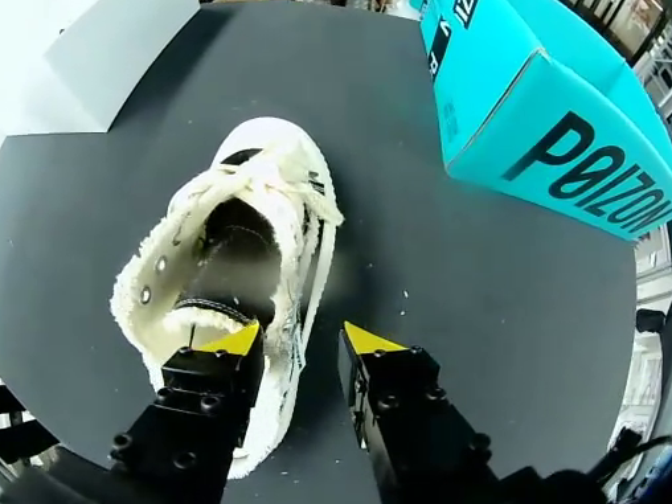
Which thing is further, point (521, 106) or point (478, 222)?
point (478, 222)

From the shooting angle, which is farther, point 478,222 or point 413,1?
point 413,1

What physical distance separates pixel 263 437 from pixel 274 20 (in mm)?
467

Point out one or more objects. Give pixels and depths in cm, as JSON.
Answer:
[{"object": "shoe", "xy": [275, 176], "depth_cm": 13.5}]

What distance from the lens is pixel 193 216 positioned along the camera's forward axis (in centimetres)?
12.6

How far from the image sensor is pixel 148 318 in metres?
0.109

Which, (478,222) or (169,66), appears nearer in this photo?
(478,222)

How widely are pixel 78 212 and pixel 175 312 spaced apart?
0.746ft

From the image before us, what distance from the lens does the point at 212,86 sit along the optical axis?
9.81 inches

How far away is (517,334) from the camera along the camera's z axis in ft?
0.699

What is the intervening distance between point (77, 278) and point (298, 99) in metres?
0.292

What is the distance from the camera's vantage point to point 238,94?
0.814 ft

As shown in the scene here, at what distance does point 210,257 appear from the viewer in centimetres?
13.1

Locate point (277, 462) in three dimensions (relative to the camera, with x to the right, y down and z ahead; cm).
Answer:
(-4.0, 16.9, 17.1)

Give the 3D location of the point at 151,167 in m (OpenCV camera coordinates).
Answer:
(-0.179, -0.080, 0.219)

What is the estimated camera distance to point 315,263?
185 mm

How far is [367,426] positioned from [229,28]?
17.80 inches

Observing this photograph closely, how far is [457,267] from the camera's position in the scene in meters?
0.222
